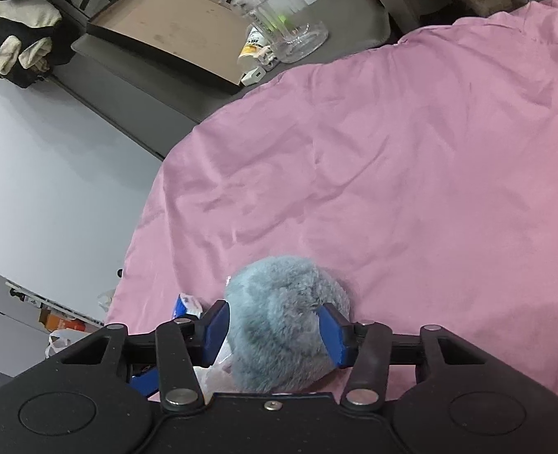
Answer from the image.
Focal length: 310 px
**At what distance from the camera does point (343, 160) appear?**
About 27.8 centimetres.

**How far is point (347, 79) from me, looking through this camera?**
About 31.6 centimetres.

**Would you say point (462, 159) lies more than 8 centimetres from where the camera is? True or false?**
True.

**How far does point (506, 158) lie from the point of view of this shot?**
About 16.8 centimetres.

